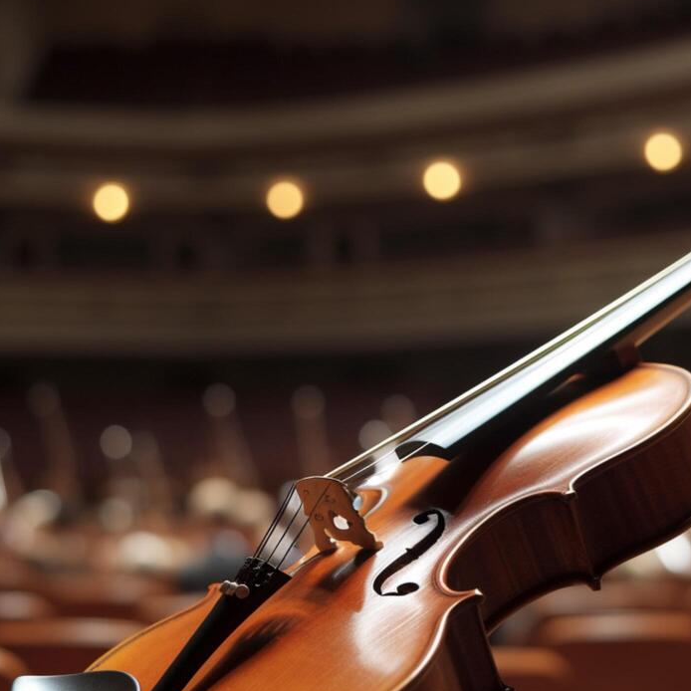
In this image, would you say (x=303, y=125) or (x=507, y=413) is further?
(x=303, y=125)

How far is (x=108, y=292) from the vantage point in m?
12.6

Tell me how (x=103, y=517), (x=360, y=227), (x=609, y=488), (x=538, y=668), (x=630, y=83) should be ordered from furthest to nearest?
(x=360, y=227), (x=630, y=83), (x=103, y=517), (x=538, y=668), (x=609, y=488)

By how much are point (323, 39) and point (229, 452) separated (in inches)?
232

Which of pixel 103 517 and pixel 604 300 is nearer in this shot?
pixel 103 517

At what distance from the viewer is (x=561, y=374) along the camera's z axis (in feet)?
3.43

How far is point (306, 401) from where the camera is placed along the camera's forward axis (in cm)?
1244

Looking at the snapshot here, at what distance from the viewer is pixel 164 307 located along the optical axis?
41.9ft

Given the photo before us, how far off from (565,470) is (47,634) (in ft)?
5.52

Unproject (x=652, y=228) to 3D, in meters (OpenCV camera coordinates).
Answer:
(3.22, -1.23, 12.45)

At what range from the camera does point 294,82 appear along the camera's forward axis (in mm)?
14072

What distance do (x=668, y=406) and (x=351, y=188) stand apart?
38.3ft

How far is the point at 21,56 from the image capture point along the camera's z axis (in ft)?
45.3

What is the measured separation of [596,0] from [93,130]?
19.5ft

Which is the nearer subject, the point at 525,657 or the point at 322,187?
the point at 525,657

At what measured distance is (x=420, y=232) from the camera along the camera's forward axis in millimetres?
13780

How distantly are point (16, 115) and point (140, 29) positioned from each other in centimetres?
302

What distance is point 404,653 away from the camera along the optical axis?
0.74m

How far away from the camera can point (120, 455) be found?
11725 mm

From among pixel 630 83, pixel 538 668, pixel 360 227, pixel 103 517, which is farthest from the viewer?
pixel 360 227

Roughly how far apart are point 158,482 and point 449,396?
336 centimetres

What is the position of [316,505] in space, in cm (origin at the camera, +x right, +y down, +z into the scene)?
(-2, 12, 90)

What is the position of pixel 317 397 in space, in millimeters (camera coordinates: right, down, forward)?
(-299, 553, 12561)
